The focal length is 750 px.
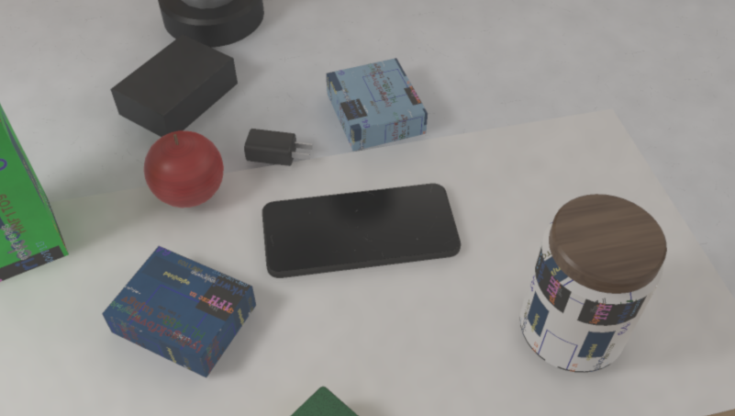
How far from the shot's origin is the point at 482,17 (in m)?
0.824

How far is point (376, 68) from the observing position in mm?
726

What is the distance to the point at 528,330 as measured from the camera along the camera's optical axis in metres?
0.552

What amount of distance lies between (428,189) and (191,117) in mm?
238

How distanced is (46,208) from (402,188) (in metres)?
0.289

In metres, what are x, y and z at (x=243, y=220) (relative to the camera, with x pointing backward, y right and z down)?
(-0.641, -0.106, 0.011)

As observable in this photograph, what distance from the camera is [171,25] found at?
780 millimetres

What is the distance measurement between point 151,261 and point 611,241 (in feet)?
1.108

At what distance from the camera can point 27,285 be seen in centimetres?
59.9

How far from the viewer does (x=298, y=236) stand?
24.42 inches

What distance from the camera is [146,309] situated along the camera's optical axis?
21.72 inches

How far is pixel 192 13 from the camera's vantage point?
76.9cm

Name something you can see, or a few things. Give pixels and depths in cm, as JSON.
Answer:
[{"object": "jar", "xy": [592, 281], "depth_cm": 46.6}, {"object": "box", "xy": [376, 104], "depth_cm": 69.4}, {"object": "plug", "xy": [273, 147], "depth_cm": 66.7}]

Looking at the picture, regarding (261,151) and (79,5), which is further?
(79,5)

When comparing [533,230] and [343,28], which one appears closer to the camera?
[533,230]

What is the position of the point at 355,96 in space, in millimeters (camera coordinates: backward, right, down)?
(-700, -11, -104)

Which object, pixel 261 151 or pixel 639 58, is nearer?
pixel 261 151

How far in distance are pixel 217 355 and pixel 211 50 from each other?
321 millimetres
